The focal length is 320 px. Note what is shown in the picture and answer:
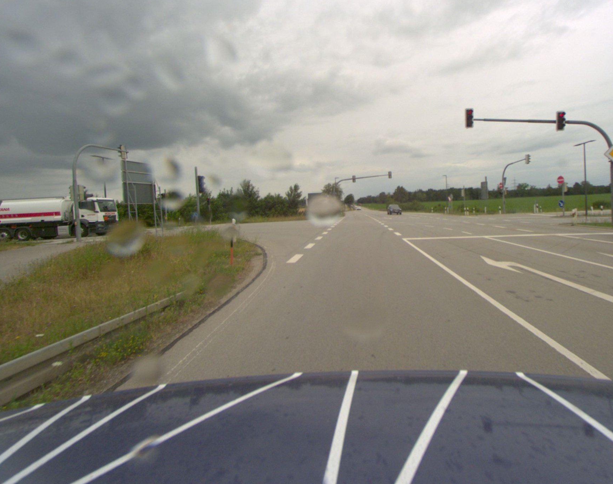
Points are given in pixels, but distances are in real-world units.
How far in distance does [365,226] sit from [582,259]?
16.4m

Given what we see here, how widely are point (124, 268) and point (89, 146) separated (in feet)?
53.4

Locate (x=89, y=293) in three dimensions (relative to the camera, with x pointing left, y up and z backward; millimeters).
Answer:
(4263, -985, -7387)

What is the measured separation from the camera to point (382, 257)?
9.96 meters

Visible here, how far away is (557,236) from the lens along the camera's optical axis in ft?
41.7

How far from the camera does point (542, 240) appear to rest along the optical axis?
38.3 ft

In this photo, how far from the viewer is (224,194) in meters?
50.8

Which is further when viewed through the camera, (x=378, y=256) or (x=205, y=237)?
(x=205, y=237)

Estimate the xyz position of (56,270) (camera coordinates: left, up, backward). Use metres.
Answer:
(6.34, -0.68, -9.60)

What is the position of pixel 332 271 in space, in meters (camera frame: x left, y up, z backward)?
(-0.72, -0.74, -8.18)

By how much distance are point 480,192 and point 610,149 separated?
2737cm

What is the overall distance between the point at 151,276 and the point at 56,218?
78.3 ft

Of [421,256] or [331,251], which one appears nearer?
[421,256]

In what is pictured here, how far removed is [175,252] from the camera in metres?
12.3

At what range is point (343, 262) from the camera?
9.38 m

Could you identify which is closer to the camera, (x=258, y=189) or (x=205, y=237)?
(x=205, y=237)

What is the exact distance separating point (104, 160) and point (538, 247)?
111ft

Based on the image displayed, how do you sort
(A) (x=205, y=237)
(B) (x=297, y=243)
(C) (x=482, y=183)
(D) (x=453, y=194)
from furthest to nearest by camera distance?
(D) (x=453, y=194) > (C) (x=482, y=183) > (B) (x=297, y=243) > (A) (x=205, y=237)

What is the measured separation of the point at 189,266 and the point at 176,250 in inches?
126

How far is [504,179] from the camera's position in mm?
36351

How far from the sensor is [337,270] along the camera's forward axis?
8.27 meters

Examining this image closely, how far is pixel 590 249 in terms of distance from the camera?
919 cm

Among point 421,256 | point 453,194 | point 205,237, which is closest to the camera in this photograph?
point 421,256
